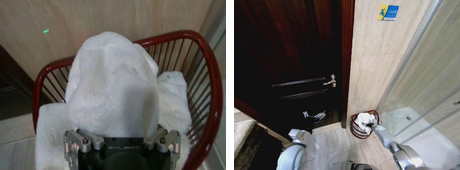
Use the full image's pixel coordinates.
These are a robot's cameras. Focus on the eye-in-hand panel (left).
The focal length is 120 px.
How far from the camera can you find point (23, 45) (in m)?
0.267

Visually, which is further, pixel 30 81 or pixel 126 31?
pixel 30 81

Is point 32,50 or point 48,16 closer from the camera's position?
point 48,16

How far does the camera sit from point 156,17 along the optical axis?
0.274 meters

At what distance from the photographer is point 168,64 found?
33.7 centimetres

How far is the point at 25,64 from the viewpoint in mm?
302

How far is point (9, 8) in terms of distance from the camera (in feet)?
0.711

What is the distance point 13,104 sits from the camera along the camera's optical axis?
1.893ft

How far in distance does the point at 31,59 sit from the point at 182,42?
390 mm

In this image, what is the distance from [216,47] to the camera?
0.890ft

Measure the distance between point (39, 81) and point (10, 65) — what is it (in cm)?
8.6

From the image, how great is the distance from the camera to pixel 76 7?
23.3 centimetres

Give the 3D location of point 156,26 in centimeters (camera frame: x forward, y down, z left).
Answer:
(28.9, -11.5, -10.8)

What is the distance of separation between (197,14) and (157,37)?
0.342ft

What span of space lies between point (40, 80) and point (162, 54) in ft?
1.069

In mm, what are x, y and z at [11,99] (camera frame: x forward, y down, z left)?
(550, 47, 499)

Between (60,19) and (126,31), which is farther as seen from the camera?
(126,31)
